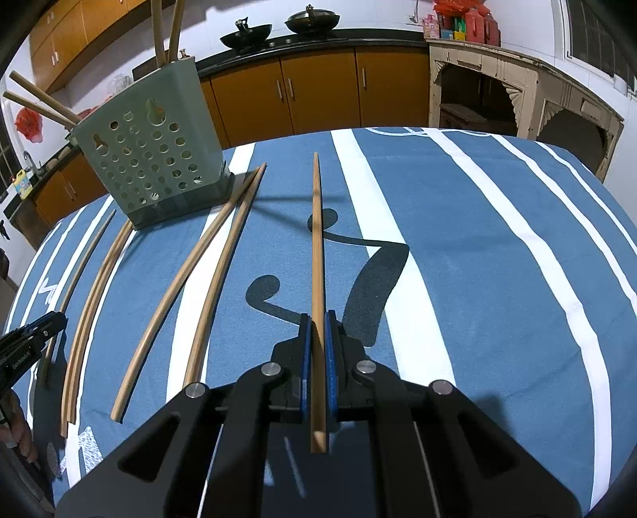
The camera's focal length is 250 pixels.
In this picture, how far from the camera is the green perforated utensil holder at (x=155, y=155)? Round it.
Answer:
around 17 cm
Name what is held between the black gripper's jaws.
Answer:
a wooden chopstick
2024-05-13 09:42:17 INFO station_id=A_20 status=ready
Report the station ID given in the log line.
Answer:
A_20
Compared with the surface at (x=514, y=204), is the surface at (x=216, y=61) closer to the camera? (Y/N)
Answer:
N
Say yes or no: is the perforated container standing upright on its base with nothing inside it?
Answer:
no
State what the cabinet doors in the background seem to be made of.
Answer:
The cabinet doors seem to be made of wood.
